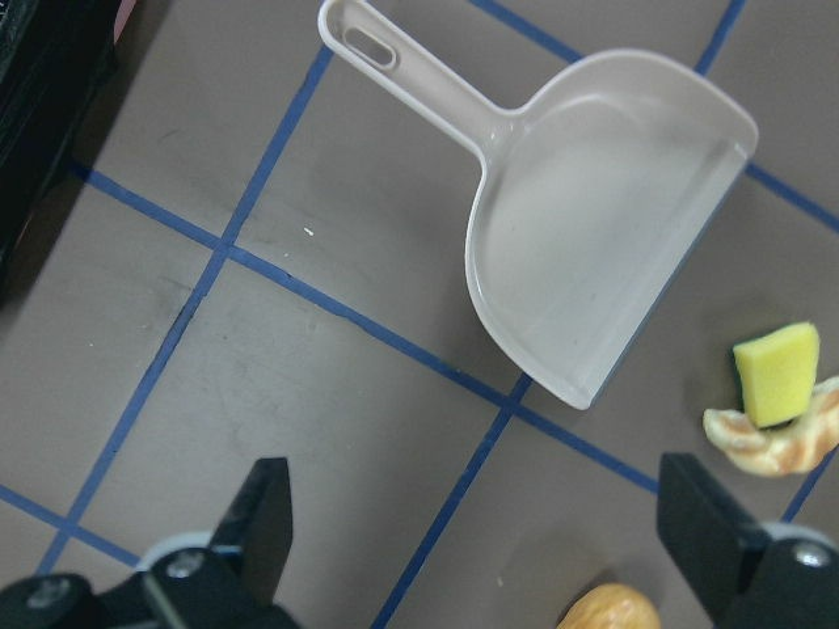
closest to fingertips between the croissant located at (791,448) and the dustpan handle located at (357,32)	The dustpan handle
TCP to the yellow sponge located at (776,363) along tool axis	27.7 cm
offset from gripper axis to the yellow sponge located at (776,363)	23.0 cm right, then 5.5 cm down
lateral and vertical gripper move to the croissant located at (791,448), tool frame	24.8 cm right, then 11.9 cm down
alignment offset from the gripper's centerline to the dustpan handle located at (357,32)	6.3 cm left, then 16.5 cm up
